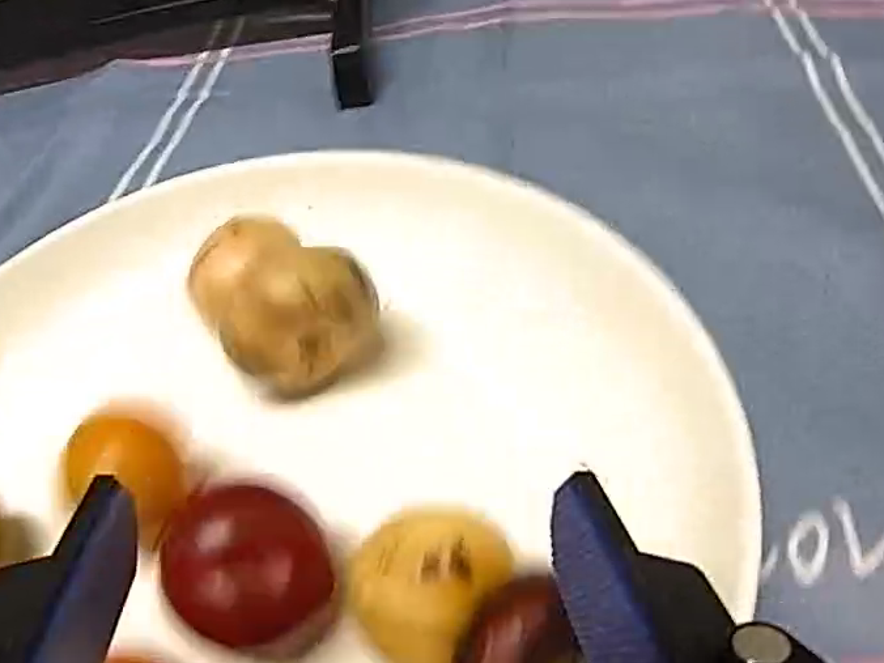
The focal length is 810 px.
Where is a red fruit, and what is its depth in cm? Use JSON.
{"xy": [245, 564], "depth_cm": 15.8}
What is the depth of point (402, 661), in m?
0.152
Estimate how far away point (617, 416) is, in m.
0.199
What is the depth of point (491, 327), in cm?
23.7
